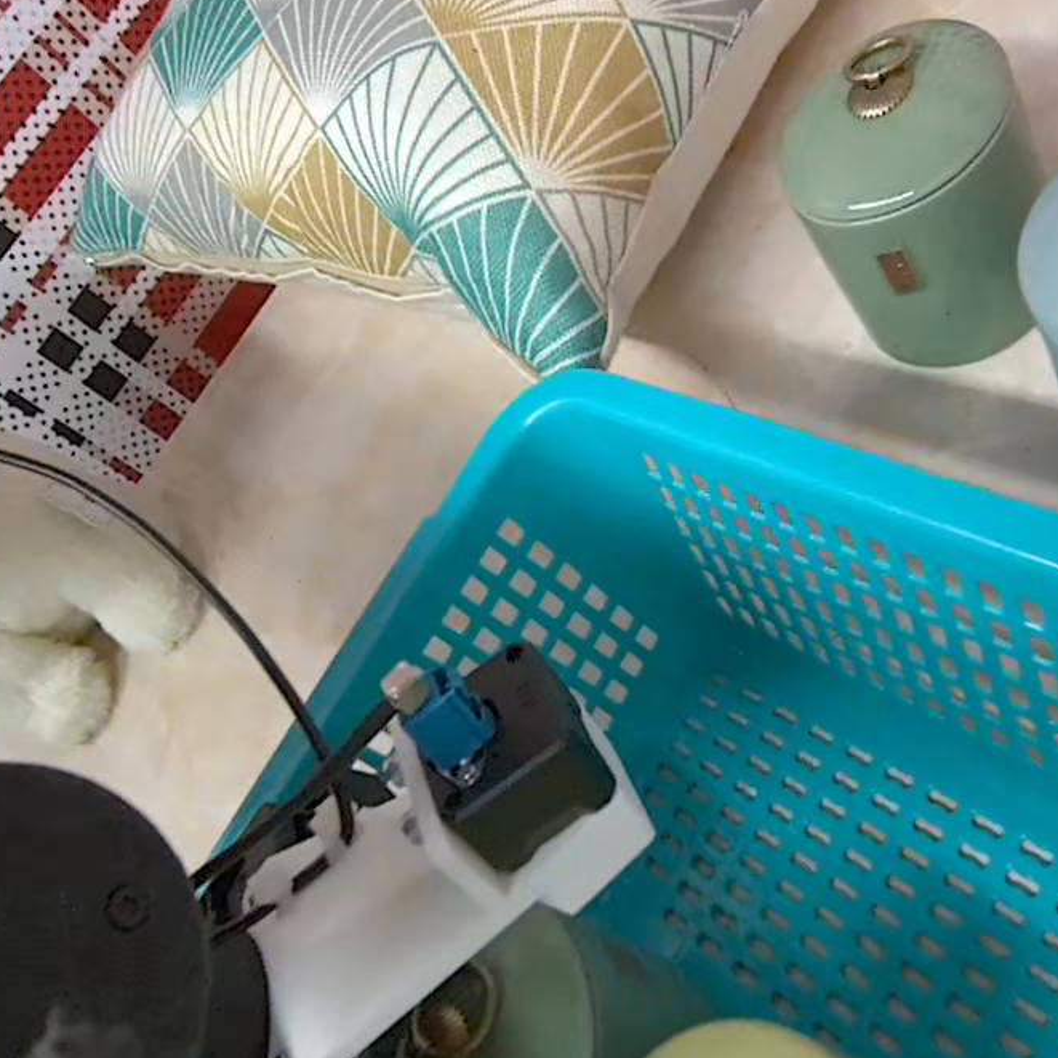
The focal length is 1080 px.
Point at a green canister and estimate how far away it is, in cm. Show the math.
Pixel: (914, 176)
Opposite edges: (809, 231), (1038, 163)
Size in the image = √((1038 - 809)² + (231 - 163)²) = 239 px
Real size ≈ 7.7 cm
Depth = focal length · real size / size in the image = 1080 · 7.7 / 239 = 34.8 cm
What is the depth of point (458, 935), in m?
0.219
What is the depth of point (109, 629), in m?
0.571
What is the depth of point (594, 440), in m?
0.346
